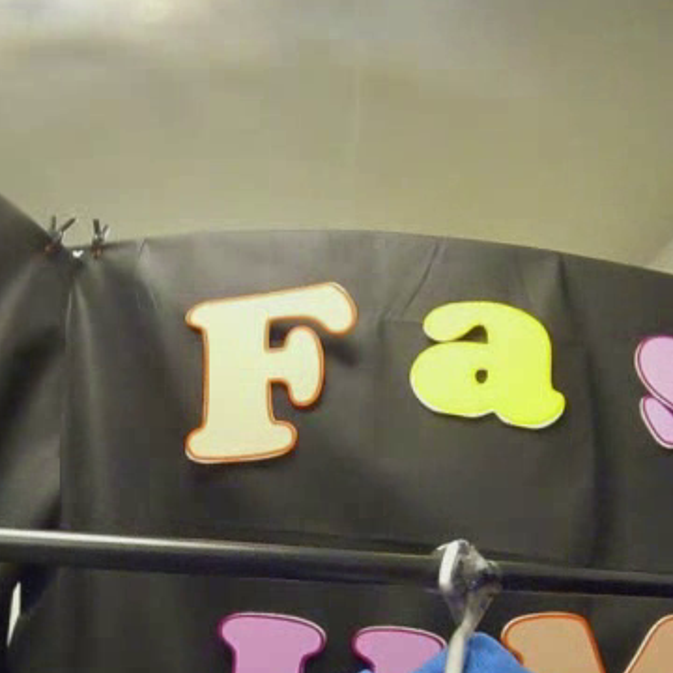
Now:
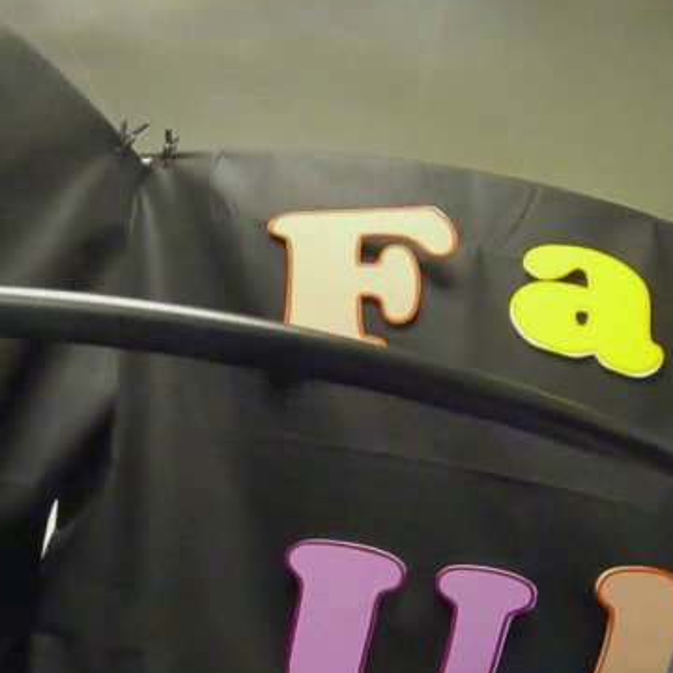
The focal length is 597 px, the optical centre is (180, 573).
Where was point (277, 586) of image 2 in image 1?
[214, 656]
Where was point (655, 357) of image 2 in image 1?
[556, 405]
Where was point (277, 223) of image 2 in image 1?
[194, 313]
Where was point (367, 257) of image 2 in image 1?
[274, 341]
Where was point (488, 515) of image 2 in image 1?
[401, 578]
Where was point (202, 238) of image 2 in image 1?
[130, 330]
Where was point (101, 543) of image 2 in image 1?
[57, 630]
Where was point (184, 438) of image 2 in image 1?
[122, 527]
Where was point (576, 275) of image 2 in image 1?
[476, 332]
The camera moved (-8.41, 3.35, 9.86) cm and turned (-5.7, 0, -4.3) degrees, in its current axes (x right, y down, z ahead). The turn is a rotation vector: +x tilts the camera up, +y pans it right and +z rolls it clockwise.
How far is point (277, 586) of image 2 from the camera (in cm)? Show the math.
In image 1: (214, 656)
Lens distortion: too large to triangulate
Depth by eye ≈ 73.9 cm
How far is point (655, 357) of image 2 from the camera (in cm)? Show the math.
In image 1: (556, 405)
Lens distortion: too large to triangulate
Depth by eye ≈ 56.1 cm
